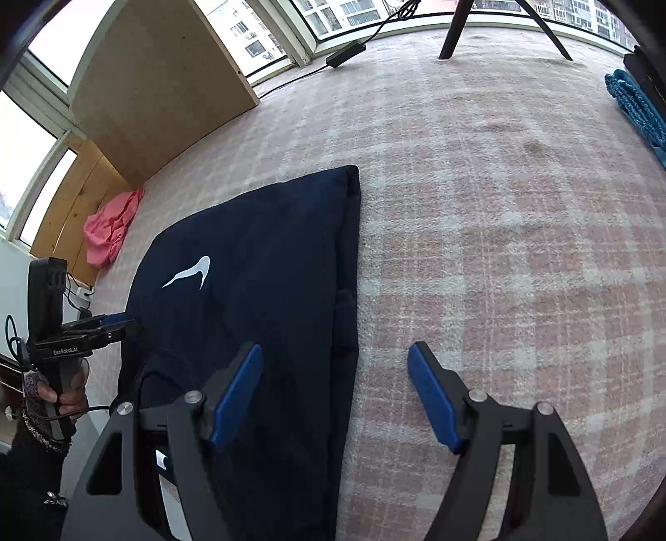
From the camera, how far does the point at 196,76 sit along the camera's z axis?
0.309 m

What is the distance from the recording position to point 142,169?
0.521 meters

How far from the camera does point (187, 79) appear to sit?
1.026 feet

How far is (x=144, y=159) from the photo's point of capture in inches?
19.31

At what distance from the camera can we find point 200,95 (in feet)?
1.133

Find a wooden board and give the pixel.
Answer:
[158,83]

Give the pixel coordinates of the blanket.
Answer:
(499, 207)

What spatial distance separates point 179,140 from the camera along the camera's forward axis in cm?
43.8

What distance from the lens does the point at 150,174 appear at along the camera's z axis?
1.744 ft

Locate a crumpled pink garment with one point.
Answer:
(108, 232)

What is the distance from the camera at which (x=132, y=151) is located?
0.466 meters
